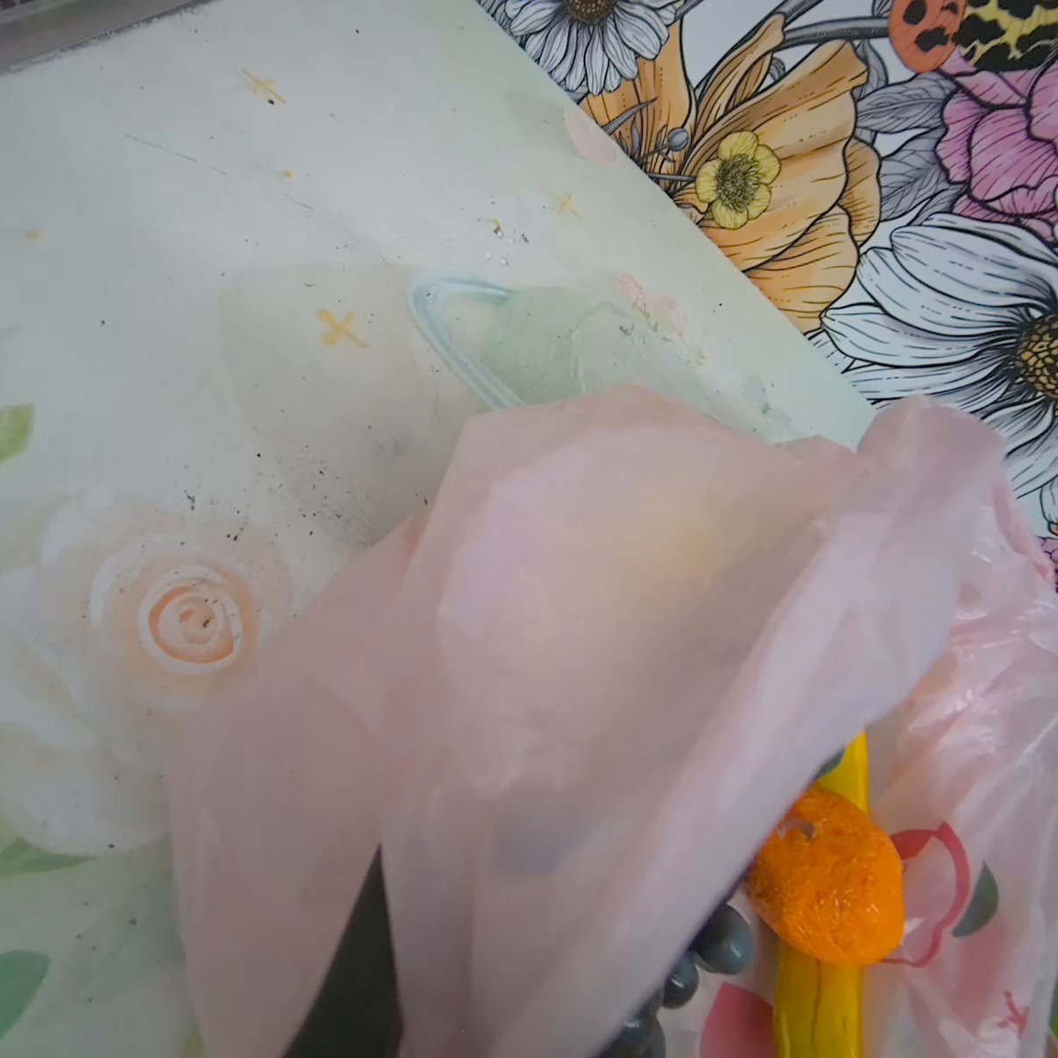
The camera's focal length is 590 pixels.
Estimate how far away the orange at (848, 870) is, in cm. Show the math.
True size ≈ 5.1 cm
Opposite edges: (792, 945), (880, 830)
Size in the image = √((880 − 792)² + (945 − 830)²) = 145 px
Distance from the camera = focal length × true size / size in the image = 590 × 5.1 / 145 = 20.8 cm
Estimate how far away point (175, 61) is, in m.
0.28
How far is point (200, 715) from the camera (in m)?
0.17
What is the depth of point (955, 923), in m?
0.21
